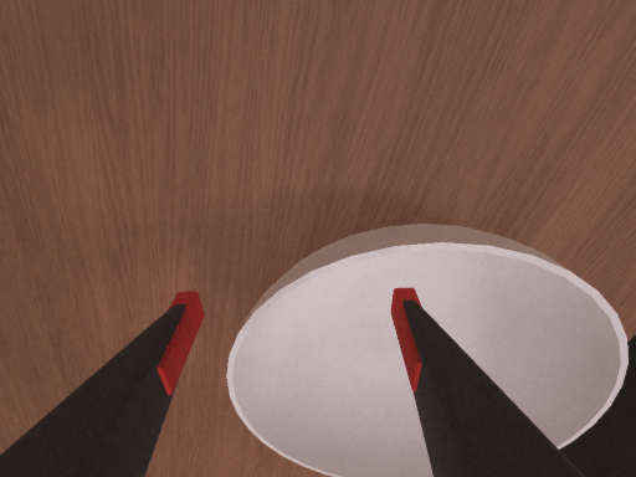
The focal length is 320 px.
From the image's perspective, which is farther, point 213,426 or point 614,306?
point 213,426

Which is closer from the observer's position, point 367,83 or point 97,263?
point 367,83

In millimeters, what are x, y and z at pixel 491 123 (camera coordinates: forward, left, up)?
(159, -85, 56)

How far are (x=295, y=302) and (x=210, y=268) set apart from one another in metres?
0.06

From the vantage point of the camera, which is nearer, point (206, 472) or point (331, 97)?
point (331, 97)

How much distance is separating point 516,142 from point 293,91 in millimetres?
114

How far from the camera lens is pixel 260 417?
0.646 ft

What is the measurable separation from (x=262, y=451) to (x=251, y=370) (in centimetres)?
20.7

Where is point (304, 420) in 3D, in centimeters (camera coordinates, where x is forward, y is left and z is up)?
(22.3, 0.9, -12.6)

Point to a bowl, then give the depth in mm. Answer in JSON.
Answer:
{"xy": [350, 360], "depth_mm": 244}

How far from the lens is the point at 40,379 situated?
0.954ft

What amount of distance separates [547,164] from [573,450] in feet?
2.32

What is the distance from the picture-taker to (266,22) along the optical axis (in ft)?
0.47

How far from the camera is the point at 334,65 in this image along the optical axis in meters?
0.15

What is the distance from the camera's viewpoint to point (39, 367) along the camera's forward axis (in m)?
0.28

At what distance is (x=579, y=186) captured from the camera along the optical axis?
0.17 meters

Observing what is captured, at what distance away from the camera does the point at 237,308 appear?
232 mm

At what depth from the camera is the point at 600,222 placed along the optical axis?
7.20 inches
